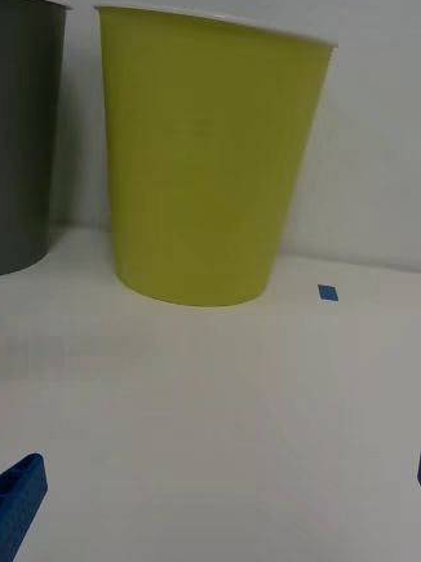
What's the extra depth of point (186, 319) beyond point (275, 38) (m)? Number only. 0.069
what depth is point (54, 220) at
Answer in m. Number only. 0.624
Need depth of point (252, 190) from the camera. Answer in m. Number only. 0.424
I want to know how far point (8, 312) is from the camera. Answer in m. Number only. 0.410
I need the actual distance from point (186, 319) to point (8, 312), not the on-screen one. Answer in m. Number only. 0.143
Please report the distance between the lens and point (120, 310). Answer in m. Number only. 0.436
